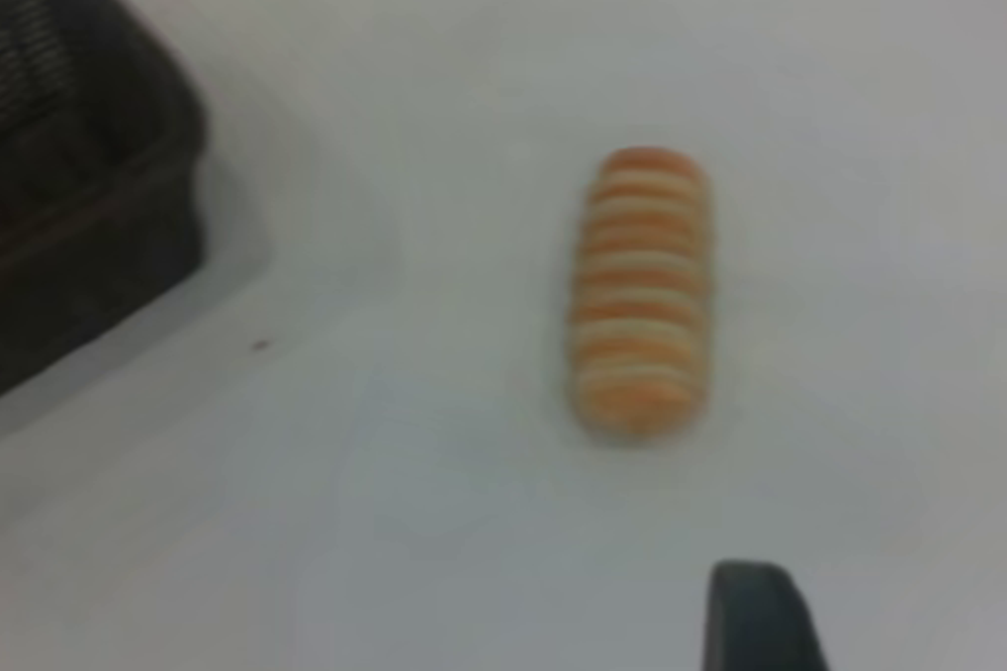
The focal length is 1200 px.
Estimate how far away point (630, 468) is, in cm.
52.6
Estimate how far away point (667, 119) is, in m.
0.625
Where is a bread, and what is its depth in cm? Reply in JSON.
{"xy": [641, 289], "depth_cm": 51.9}
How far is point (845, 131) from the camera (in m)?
0.610
